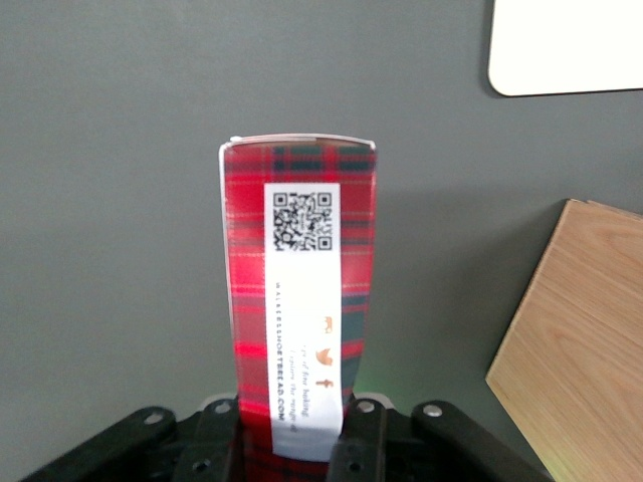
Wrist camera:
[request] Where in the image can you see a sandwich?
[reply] not in the image
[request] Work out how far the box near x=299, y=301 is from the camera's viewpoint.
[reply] 97 mm
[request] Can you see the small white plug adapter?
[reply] no
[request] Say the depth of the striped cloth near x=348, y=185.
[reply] not in the image
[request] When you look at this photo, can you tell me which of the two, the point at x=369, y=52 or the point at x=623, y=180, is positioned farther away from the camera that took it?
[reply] the point at x=623, y=180
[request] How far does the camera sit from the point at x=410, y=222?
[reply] 606 mm
